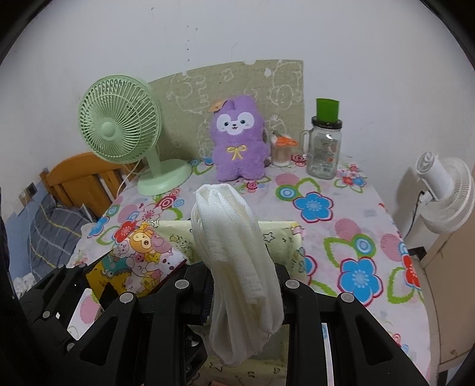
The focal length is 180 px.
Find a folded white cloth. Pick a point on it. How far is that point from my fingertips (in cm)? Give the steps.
Where the fingertips would meet: at (237, 253), depth ≈ 12.9 cm
Folded white cloth: at (234, 252), depth ≈ 6.5 cm
Forward = object depth - fingertip depth = 6.5 - 12.9 = -6.4 cm
Right of the fingertips ≈ -0.1 cm
Down from the fingertips ≈ -1.9 cm
Straight-line distance = √(forward² + right² + down²) = √((-6.4)² + (-0.1)² + (-1.9)²) = 6.7 cm
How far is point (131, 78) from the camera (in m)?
0.244
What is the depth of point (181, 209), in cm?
38.6
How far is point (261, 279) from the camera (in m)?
0.064
